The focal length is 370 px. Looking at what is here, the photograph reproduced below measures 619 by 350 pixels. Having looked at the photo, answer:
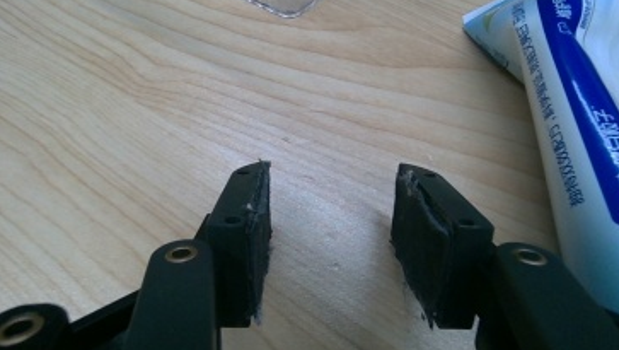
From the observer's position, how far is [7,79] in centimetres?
14.1

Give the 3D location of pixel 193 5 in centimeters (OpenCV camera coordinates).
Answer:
(-5.1, -7.5, 16.4)

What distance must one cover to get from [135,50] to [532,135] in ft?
0.51

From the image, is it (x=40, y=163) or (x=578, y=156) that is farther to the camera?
(x=40, y=163)

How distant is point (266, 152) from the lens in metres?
0.12

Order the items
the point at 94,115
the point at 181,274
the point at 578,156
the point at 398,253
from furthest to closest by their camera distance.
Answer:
the point at 94,115, the point at 398,253, the point at 578,156, the point at 181,274

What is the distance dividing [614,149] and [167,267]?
0.10m

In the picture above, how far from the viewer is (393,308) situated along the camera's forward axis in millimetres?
100

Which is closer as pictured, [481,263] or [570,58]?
[481,263]

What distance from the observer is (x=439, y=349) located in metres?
0.10

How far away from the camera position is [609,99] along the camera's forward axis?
9.1 cm

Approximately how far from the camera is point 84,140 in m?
0.13

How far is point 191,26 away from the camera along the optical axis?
0.16m

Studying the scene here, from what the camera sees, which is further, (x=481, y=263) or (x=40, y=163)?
(x=40, y=163)

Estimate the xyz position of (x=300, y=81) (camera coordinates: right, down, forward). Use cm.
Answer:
(-0.3, -3.6, 14.1)

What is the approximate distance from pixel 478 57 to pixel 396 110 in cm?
4.6

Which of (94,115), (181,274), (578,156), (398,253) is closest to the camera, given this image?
(181,274)

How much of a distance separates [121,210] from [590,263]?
0.404ft

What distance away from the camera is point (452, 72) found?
14.5cm

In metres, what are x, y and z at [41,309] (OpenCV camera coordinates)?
(-0.041, 0.020, 0.055)

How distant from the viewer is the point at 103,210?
11.3cm

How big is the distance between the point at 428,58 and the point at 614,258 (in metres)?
0.10

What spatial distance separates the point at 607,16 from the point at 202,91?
13.1 centimetres
